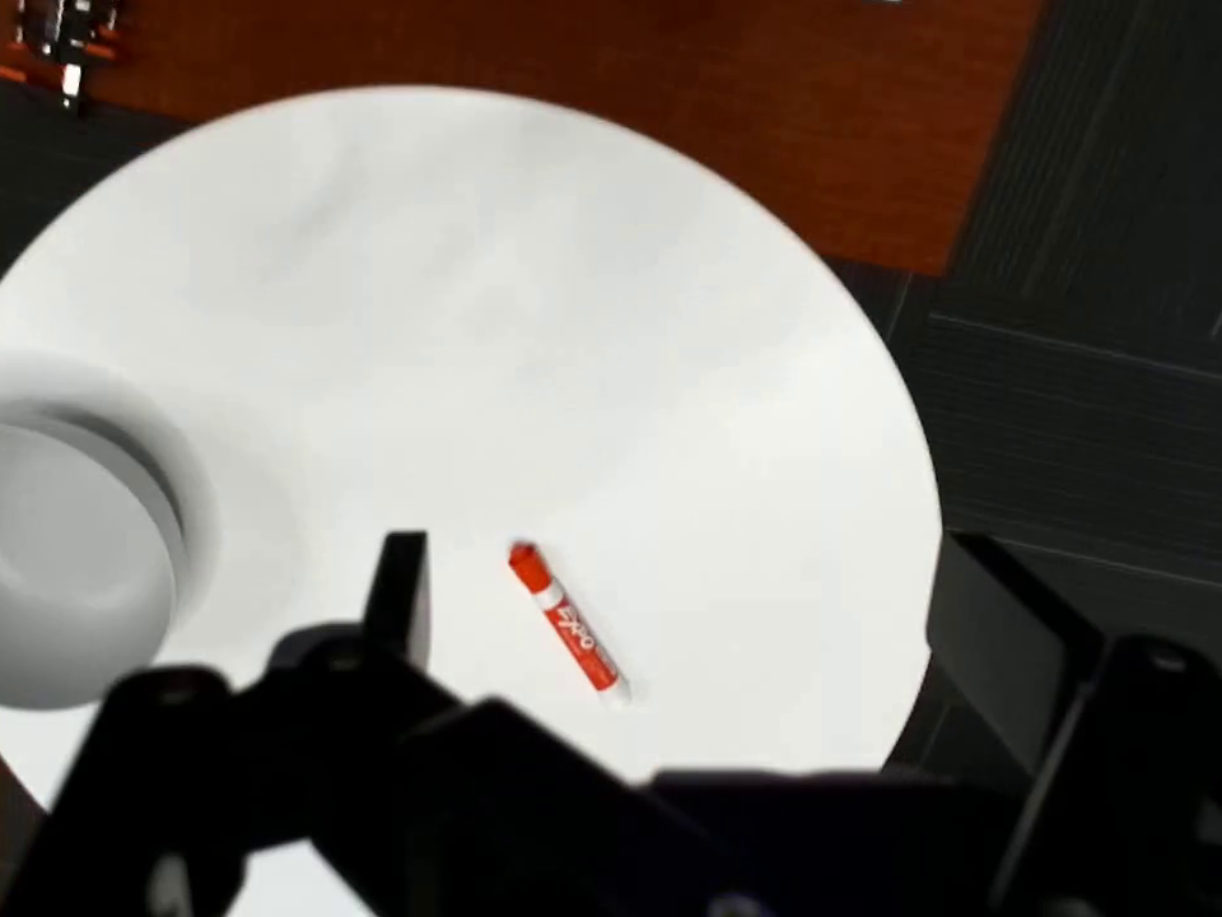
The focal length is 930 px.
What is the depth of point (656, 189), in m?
0.470
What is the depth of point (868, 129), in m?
1.119
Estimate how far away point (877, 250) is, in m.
1.171
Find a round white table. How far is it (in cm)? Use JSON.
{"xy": [444, 256], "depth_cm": 48.3}
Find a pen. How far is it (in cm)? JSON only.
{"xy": [567, 624], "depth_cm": 55.5}
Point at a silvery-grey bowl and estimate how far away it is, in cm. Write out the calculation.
Pixel: (14, 562)
Endpoints: (6, 423), (26, 710)
Span in the image = sqrt((26 - 6)^2 + (710 - 423)^2) = 288 px
Real span ≈ 15.8 cm
Depth = focal length * real span / span in the image = 930 * 15.8 / 288 = 51.0 cm
